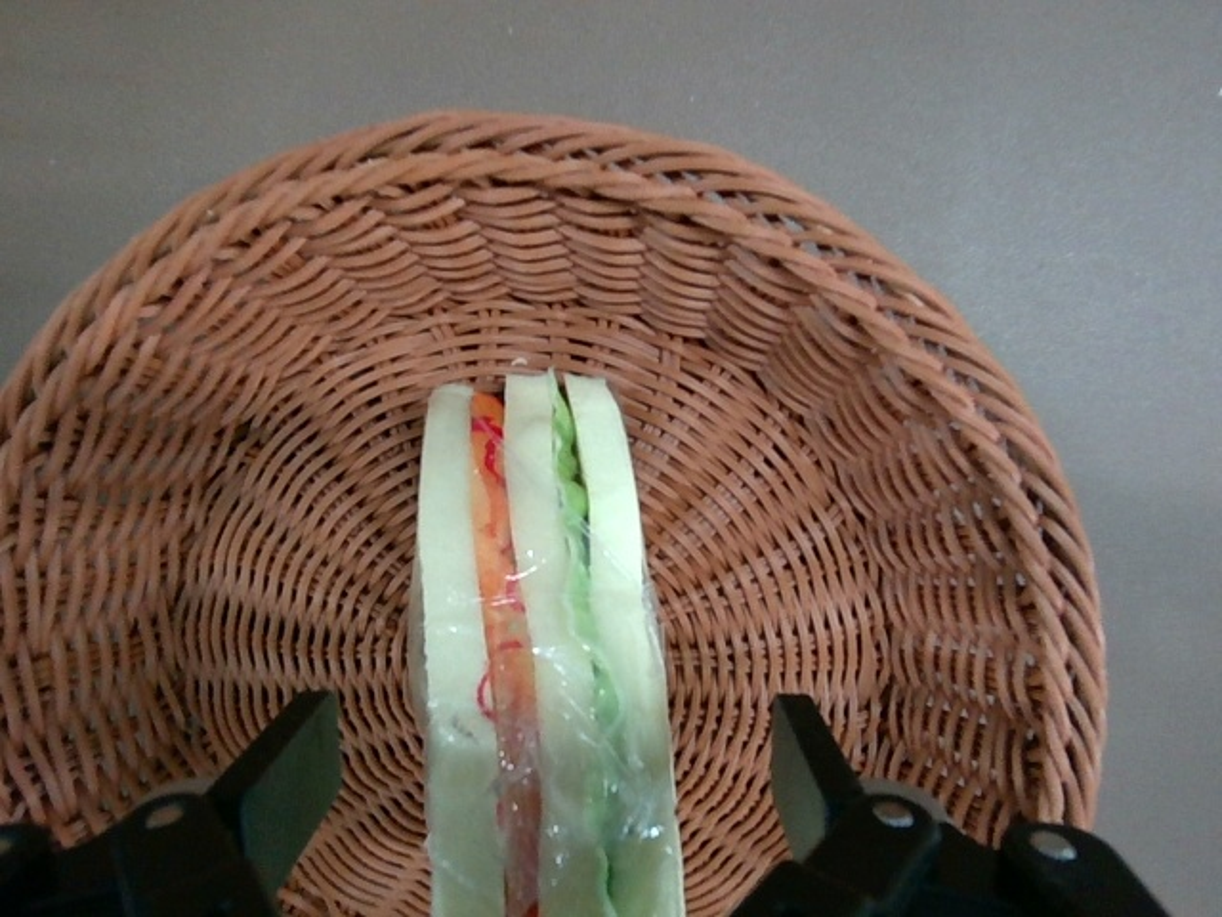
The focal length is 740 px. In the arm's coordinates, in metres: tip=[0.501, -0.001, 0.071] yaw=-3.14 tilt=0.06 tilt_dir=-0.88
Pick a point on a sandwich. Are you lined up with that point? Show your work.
Sandwich: at (547, 671)
Where the gripper would land: (561, 705)
Error right in the picture ≈ -0.002 m
Error up in the picture ≈ 0.011 m
Picture right, in the arm's axes = (cos(yaw), sin(yaw)) = (cos(-3.14), sin(-3.14)) = (-1.000, -0.002)
Picture up, in the arm's axes = (-sin(yaw), cos(yaw)) = (0.002, -1.000)
Move = error right × picture right + error up × picture up = -0.002 × (-1.000, -0.002) + 0.011 × (0.002, -1.000) = (0.002, -0.011) m
New position = tip + move = (0.501, -0.001) + (0.002, -0.011) = (0.503, -0.012) m
Length of the move = √(0.002² + (-0.011)²) = 0.011 m
Lined up (within 0.02 m)? 0.011 < 0.02, so yes
